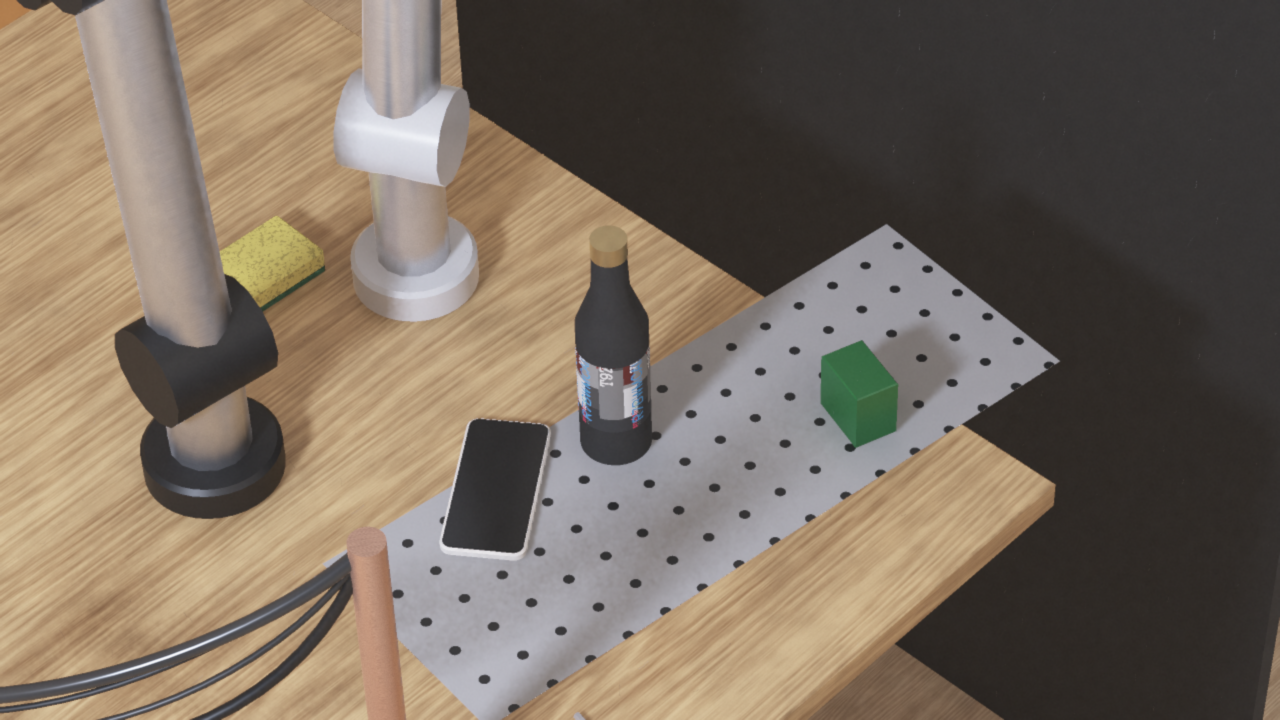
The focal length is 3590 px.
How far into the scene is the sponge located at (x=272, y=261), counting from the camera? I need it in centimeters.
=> approximately 309 cm
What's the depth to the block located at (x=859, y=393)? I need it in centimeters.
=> approximately 292 cm
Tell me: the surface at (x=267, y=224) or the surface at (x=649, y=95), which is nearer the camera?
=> the surface at (x=267, y=224)
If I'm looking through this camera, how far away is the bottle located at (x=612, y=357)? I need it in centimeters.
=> approximately 286 cm
